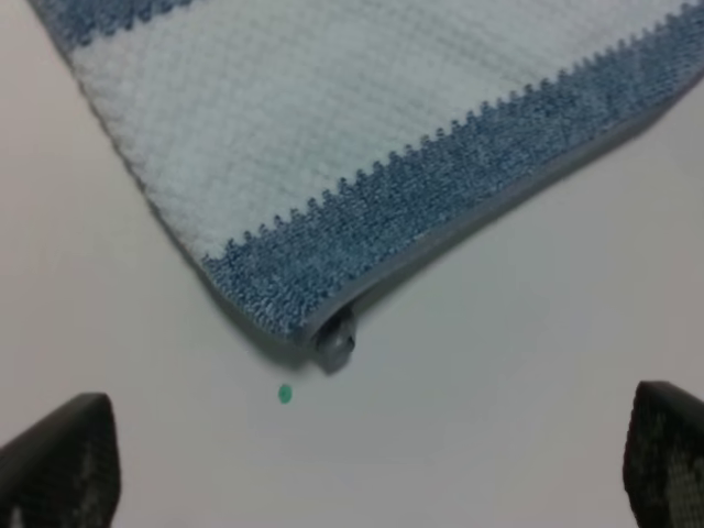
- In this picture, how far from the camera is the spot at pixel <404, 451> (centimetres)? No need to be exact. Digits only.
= 31
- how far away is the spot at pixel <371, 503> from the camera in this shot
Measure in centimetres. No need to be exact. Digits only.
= 31
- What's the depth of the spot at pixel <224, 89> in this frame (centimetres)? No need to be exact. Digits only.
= 27
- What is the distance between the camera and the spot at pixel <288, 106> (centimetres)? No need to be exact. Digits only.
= 28
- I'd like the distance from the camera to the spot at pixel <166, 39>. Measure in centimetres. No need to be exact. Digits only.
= 26
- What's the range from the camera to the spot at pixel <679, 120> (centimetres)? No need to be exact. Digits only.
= 36
